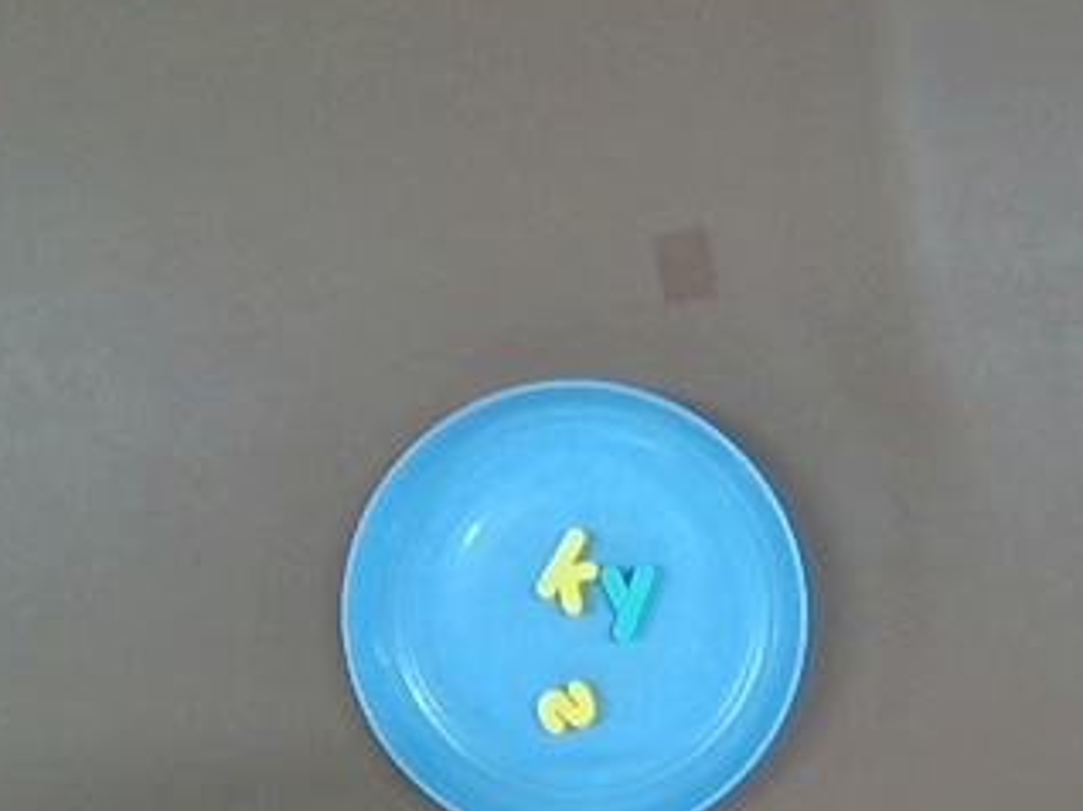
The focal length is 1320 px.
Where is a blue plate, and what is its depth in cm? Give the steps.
Pixel: (430, 652)
Edge pixels: (342, 613), (808, 613)
Span in pixels = 808 - 342 = 466 px
Actual span: about 19.8 cm
Depth = focal length * actual span / span in pixels = 1320 * 19.8 / 466 = 56.1 cm
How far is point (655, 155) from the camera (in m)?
0.576
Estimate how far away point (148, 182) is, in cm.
58.7
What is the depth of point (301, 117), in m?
0.583
